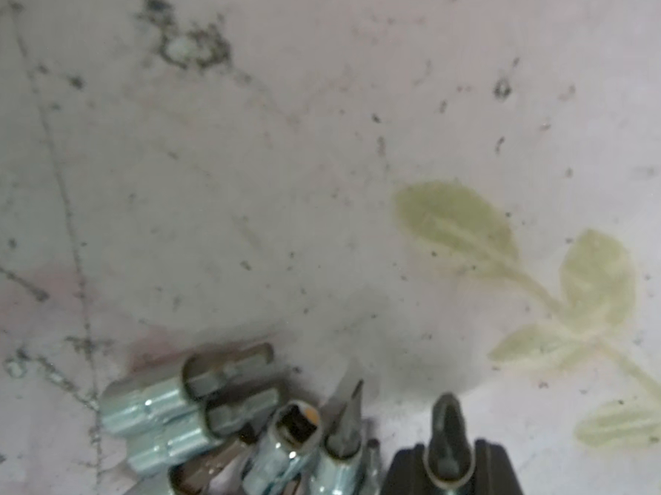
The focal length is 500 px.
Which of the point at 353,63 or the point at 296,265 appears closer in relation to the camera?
the point at 353,63

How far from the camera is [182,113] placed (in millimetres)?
85

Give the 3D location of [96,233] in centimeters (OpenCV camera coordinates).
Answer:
(-3.9, -0.3, 10.1)

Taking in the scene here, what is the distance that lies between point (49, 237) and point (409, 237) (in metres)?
0.064

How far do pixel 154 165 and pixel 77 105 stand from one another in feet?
0.044

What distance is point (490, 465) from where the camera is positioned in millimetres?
86

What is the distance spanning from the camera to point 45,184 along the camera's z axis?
0.318 feet

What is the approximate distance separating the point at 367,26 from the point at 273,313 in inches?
2.19

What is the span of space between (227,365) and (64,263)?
0.034 meters

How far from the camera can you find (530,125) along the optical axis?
0.244 ft

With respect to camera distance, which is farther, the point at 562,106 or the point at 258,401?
the point at 258,401

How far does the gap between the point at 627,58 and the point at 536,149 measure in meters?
0.019

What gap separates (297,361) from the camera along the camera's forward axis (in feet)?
0.363

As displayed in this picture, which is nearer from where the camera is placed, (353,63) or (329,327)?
(353,63)

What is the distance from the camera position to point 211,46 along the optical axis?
0.078 meters

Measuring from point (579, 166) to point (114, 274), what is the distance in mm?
87

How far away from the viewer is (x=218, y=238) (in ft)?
0.319

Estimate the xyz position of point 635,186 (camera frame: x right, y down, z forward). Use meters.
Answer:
(0.052, -0.010, 0.076)

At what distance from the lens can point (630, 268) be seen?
85mm

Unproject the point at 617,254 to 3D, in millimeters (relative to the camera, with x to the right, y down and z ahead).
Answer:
(53, 2, 84)

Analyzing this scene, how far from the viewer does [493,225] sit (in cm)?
8.5
